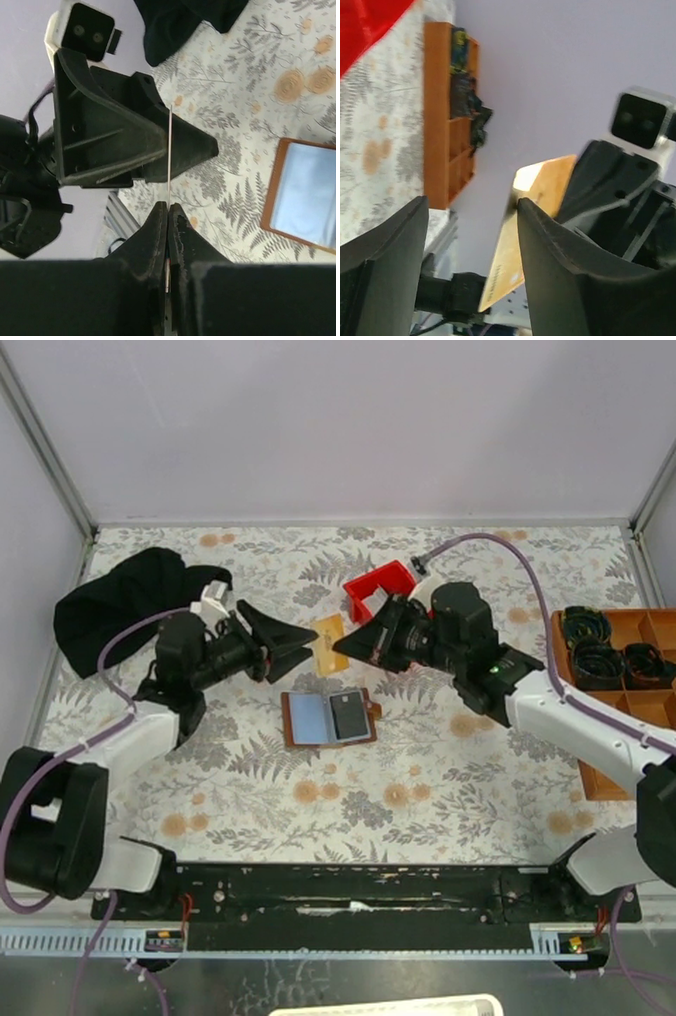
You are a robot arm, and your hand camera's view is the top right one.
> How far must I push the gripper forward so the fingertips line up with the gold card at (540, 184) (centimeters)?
1.0 centimeters or so.
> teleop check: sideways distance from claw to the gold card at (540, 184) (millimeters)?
Around 33 millimeters to the right.
